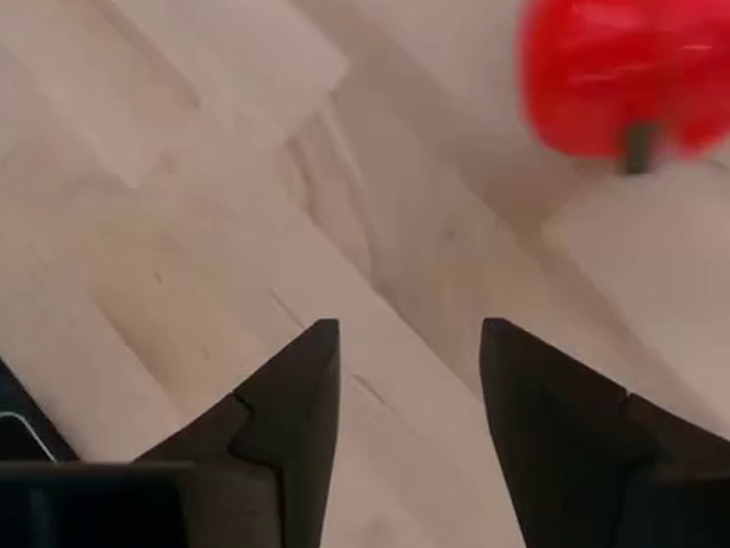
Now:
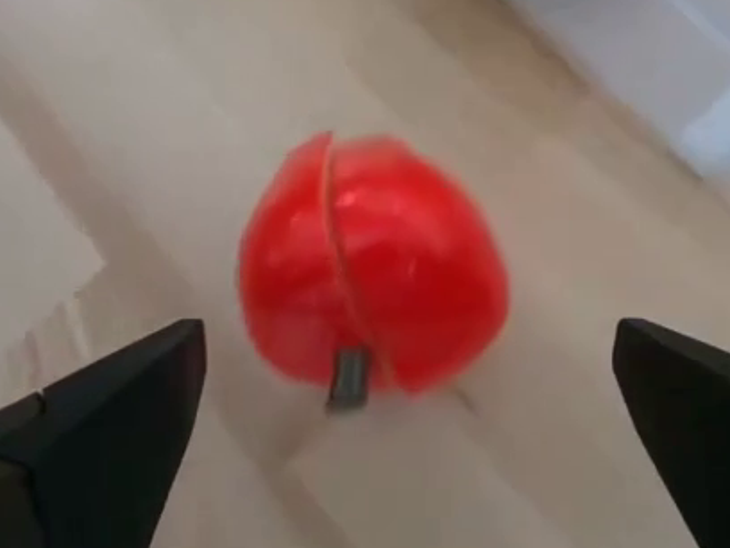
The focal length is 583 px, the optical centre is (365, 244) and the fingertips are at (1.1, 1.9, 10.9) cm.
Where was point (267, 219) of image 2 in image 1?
[552, 7]
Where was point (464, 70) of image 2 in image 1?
out of view
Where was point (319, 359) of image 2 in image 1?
[607, 136]
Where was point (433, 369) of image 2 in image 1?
[717, 134]
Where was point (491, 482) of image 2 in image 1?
out of view
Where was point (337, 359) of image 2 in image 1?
[627, 134]
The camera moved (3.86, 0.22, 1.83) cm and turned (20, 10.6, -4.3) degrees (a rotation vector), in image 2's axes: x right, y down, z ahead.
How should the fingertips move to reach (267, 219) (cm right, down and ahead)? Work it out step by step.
In image 1: (552, 7)
Lens distortion: small
With the camera's turn undone = (552, 7) rotated by (-20, -10.6, 4.3) degrees = (437, 236)
Parallax in x = 437 − 267 = 170 px
Pixels from centre = 437 − 365 = 72 px
Depth = (focal length × move right − pixels from centre × move ahead) ÷ parallax = (583 × 3.86 − 72 × 1.83) ÷ 170 = (2250.38 − 131.76) ÷ 170 = 2118.62 ÷ 170 = 12.5 cm
Right of the camera = (x − centre x) × depth ÷ focal length = (267 − 365) × 12.5 ÷ 583 = -2.1 cm
Down from the camera = (y − centre y) × depth ÷ focal length = (219 − 244) × 12.5 ÷ 583 = -0.5 cm
Offset = (right, down, depth) − fingertips = (-2.1, -0.5, 12.5) − (1.1, 1.9, 10.9) = (-3.2, -2.4, 1.6) cm
Between the fingers? no
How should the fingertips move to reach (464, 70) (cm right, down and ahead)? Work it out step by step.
In image 1: out of view, so can't triangulate
Estimated depth ≈ 17.1 cm
Right of the camera = (x − centre x) × depth ÷ focal length = (464 − 365) × 17.1 ÷ 583 = 2.9 cm
Down from the camera = (y − centre y) × depth ÷ focal length = (70 − 244) × 17.1 ÷ 583 = -5.1 cm
Offset = (right, down, depth) − fingertips = (2.9, -5.1, 17.1) − (1.1, 1.9, 10.9) = (1.8, -7.0, 6.2) cm
Between the fingers? no
